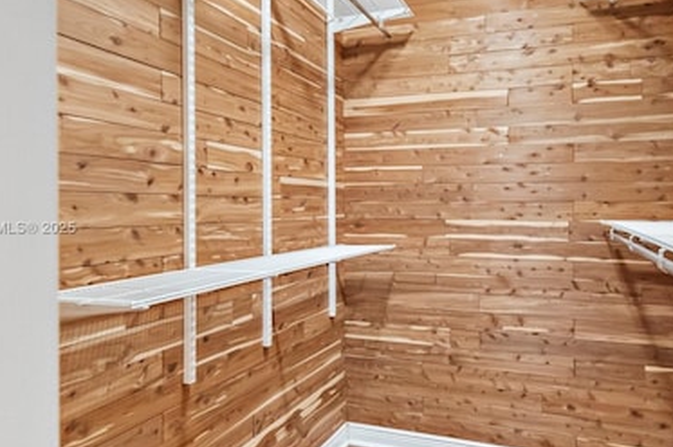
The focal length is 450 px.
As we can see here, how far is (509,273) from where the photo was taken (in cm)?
201

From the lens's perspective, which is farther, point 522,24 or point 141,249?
point 522,24

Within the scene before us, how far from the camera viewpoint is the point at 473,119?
2086 mm

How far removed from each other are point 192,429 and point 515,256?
1466mm

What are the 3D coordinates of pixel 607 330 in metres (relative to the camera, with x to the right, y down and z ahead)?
(1.22, 0.49, 1.80)

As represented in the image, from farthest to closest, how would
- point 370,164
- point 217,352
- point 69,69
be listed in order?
1. point 370,164
2. point 217,352
3. point 69,69

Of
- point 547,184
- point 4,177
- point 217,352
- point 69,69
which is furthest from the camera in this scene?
point 547,184

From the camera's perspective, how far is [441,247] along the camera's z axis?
2.18 m

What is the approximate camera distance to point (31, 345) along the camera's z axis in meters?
0.46

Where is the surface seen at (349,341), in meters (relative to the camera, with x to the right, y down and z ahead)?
(0.10, 0.64, 2.43)

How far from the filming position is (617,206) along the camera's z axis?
179cm

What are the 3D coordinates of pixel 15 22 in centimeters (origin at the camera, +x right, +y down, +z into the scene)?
(-26, -17, 44)

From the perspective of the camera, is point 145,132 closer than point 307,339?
Yes

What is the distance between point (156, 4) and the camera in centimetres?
141

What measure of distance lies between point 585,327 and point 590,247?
14.3 inches

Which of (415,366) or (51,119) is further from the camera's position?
(415,366)

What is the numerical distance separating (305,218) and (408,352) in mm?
864

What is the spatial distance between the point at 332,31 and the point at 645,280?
189 centimetres

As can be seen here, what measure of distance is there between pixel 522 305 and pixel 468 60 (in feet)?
4.00

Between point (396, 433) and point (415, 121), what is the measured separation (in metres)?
1.60

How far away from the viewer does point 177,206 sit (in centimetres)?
146

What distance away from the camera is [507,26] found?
6.60 feet

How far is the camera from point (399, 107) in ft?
7.44
